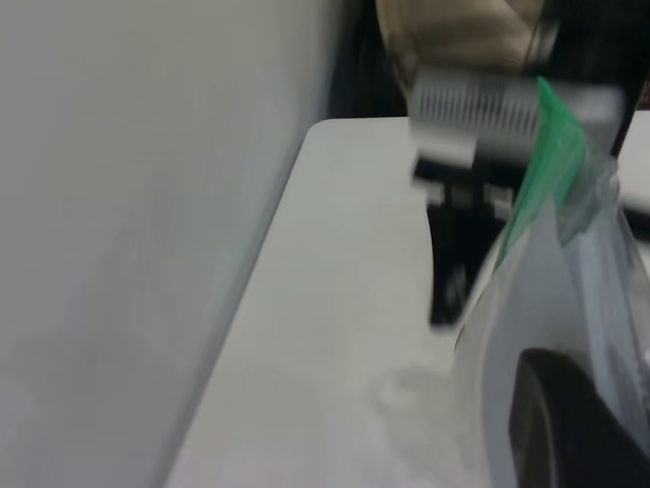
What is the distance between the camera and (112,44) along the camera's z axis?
0.420 metres

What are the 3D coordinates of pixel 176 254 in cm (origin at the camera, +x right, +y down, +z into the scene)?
(-12.3, 0.9, 52.2)

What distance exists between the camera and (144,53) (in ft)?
1.496

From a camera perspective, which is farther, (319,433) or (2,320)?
(319,433)

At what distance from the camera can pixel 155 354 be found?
1.631 feet

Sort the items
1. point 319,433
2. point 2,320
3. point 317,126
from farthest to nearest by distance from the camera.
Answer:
point 317,126
point 319,433
point 2,320

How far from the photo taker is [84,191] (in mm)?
404

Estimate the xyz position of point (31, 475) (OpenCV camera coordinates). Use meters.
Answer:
(-0.174, 0.137, 0.375)

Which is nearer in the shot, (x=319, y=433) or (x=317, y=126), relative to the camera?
(x=319, y=433)

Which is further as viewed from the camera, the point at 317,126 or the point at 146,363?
the point at 317,126

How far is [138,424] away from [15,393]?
13.4 cm

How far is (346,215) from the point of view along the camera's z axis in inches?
25.75

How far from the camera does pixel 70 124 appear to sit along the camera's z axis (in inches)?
15.20

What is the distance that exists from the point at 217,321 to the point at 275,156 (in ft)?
0.718

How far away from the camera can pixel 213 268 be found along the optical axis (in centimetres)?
58.0

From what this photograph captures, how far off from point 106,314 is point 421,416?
23.6 cm

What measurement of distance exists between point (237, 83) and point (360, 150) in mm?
185

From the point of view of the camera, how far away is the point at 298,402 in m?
0.487

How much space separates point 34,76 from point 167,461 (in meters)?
0.286

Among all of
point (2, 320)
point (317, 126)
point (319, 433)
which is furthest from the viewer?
point (317, 126)

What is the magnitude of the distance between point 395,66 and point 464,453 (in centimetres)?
69.6

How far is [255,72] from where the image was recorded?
2.129 ft

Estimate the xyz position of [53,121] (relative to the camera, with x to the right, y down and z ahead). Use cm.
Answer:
(-15.8, -7.2, 37.2)
